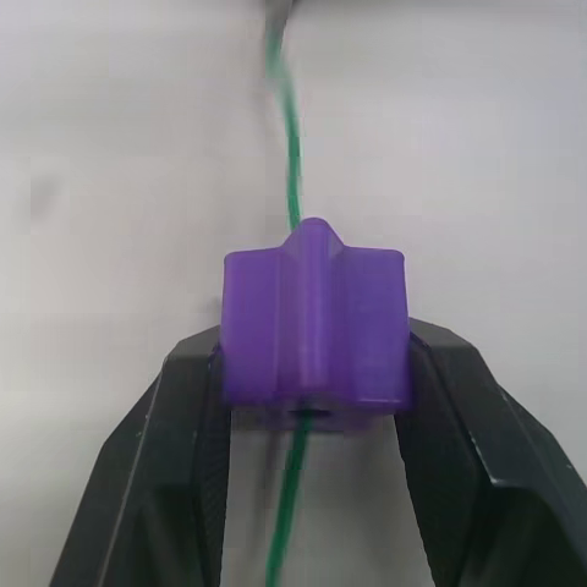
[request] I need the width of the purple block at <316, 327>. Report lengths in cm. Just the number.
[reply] 3.1
